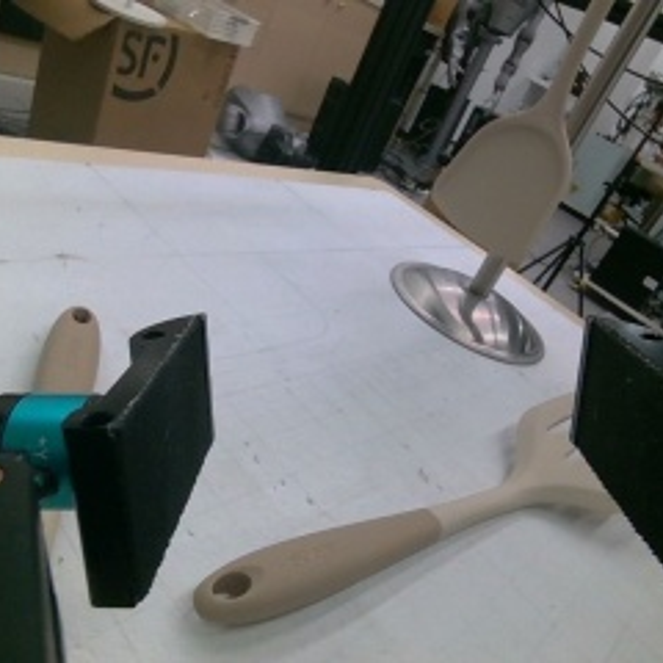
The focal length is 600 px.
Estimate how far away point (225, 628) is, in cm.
19.5
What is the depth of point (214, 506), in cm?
23.5
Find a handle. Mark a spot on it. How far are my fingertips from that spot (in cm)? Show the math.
Where the fingertips would meet: pixel (391, 363), depth ≈ 11.2 cm
Handle: pixel (302, 570), depth ≈ 20.6 cm
Ahead = object depth − fingertip depth = 20.6 − 11.2 = 9.4 cm
Right of the fingertips ≈ -2.2 cm
Down from the fingertips ≈ 7.7 cm
Distance = √(ahead² + right² + down²) = √(9.4² + (-2.2)² + 7.7²) = 12.3 cm
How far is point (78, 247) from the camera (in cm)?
35.0
